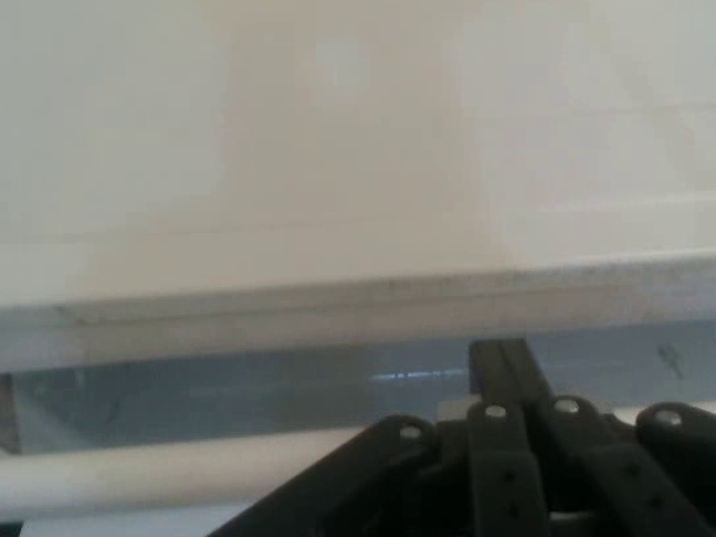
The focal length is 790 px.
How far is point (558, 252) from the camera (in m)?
0.24
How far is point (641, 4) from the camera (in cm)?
29.0
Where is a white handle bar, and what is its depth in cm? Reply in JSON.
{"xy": [134, 477], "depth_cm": 22.8}
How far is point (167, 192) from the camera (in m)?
0.26
